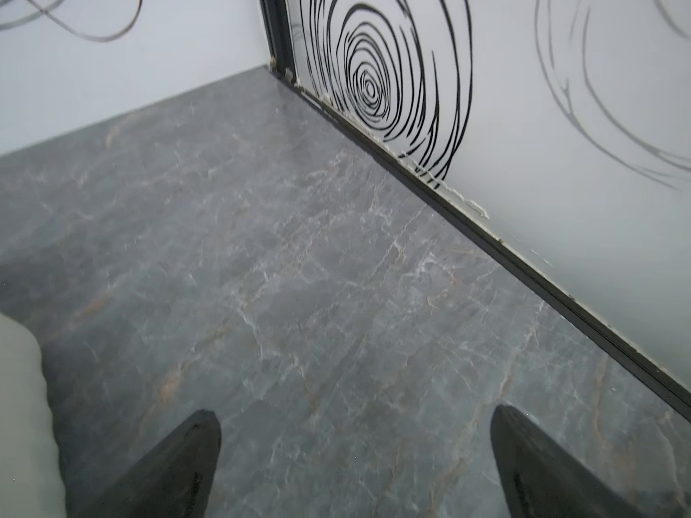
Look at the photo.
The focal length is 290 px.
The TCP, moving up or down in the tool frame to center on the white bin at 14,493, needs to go 6cm down.
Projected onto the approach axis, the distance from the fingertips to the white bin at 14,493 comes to 1cm.
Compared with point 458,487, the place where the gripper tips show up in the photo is higher.
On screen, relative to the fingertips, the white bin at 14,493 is lower.
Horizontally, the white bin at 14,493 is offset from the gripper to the left.
